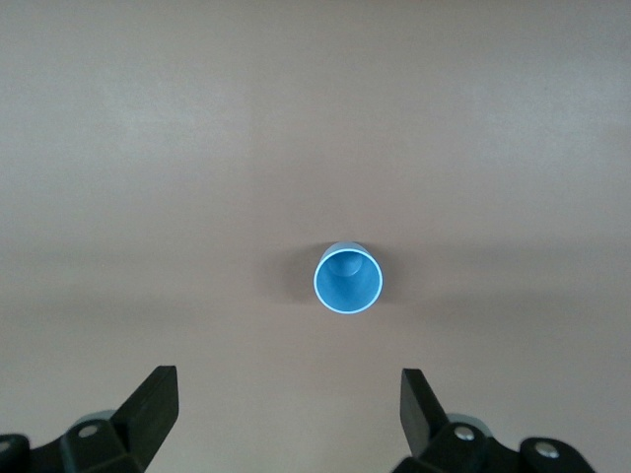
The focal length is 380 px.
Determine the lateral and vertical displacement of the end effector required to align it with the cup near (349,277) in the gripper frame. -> Right 5.8 cm / down 3.8 cm
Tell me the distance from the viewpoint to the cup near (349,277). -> 53.4 cm
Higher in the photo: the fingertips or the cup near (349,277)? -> The cup near (349,277)
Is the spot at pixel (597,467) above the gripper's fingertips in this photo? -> No
